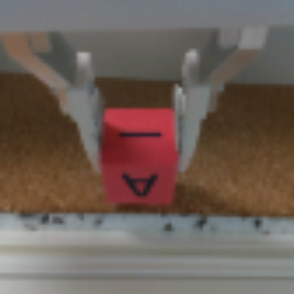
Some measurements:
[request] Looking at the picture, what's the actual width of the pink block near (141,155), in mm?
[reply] I'd put it at 34mm.
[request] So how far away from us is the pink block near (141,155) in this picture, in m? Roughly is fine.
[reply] Roughly 0.17m from the viewpoint.
